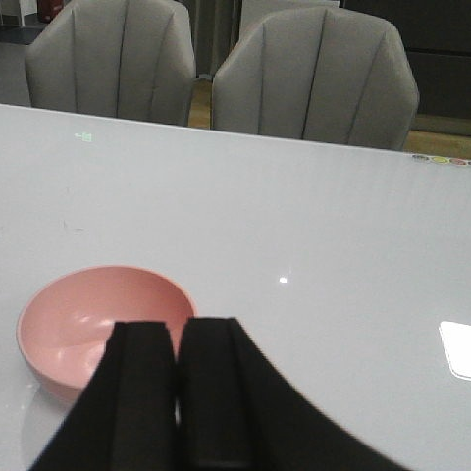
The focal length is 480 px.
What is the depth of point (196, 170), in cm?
72.5
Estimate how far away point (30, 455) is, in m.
0.334
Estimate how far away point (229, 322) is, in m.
0.110
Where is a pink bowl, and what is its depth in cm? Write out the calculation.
Position in the image: (66, 323)
Endpoints: (26, 358), (176, 285)
Span in the image = sqrt((176 - 26)^2 + (358 - 285)^2) = 167 px
Actual span ≈ 13.2 cm
Distance = focal length * actual span / span in the image = 480 * 13.2 / 167 = 37.9 cm
